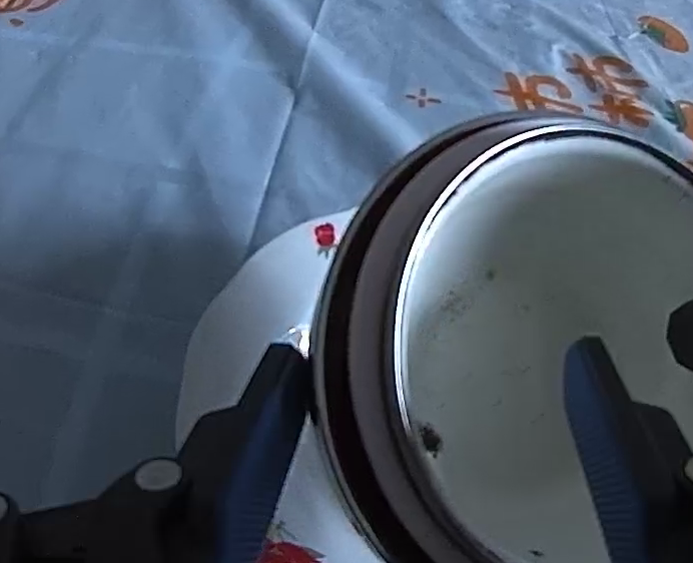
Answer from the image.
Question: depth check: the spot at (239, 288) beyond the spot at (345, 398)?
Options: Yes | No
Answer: Yes

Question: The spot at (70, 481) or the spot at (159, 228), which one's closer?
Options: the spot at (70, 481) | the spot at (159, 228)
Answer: the spot at (70, 481)

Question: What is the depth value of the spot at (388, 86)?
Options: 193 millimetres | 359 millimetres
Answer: 359 millimetres

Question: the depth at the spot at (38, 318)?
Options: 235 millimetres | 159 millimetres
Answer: 235 millimetres

